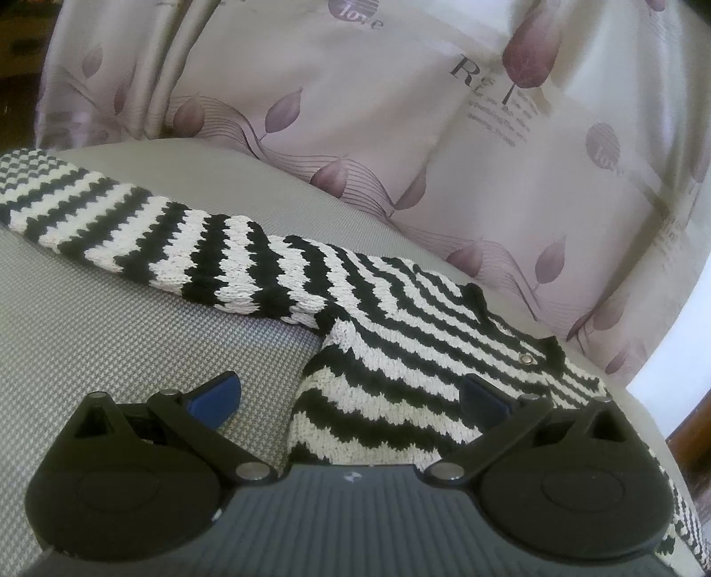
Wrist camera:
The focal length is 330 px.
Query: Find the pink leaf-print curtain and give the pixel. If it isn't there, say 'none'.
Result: 356,133
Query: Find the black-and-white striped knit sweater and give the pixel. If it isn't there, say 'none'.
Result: 400,320
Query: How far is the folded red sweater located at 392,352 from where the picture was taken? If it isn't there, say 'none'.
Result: none
